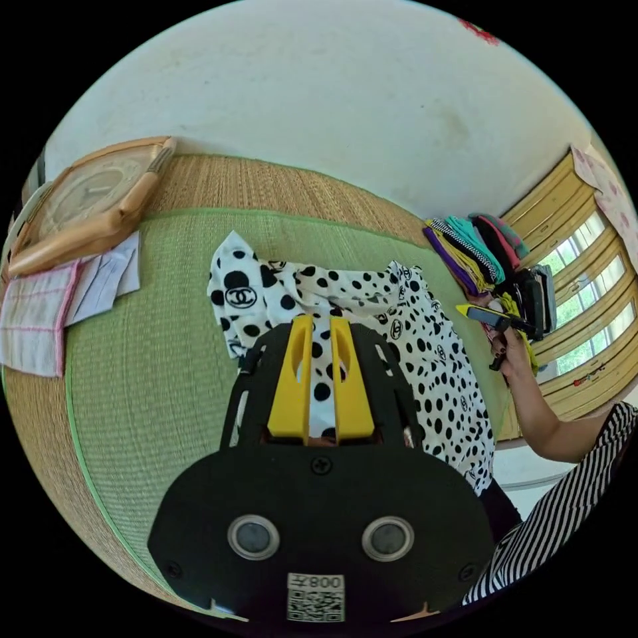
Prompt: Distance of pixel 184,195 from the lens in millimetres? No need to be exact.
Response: approx. 259 millimeters

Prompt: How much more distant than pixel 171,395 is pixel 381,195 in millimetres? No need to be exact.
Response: approx. 511 millimeters

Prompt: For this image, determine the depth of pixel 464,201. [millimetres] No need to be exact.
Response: approx. 776 millimeters

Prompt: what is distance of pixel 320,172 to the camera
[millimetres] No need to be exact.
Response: approx. 507 millimeters

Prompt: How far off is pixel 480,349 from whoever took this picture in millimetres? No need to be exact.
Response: approx. 563 millimeters

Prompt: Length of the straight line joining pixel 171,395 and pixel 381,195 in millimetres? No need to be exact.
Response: approx. 921 millimeters

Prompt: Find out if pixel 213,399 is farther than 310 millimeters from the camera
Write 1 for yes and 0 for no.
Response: 0

